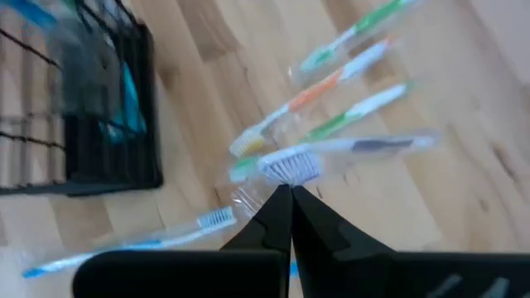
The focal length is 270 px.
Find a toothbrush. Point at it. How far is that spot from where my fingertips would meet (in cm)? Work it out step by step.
Where the fingertips would meet: at (290, 196), depth ≈ 10.9 cm
Toothbrush: at (249, 141), depth ≈ 24.3 cm
Forward = object depth − fingertip depth = 24.3 − 10.9 = 13.4 cm
Right of the fingertips ≈ -2.4 cm
Down from the fingertips ≈ -2.6 cm
Straight-line distance = √(forward² + right² + down²) = √(13.4² + (-2.4)² + (-2.6)²) = 13.9 cm
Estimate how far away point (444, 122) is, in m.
0.242
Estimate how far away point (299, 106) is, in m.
0.247
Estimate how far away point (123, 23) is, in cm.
21.1
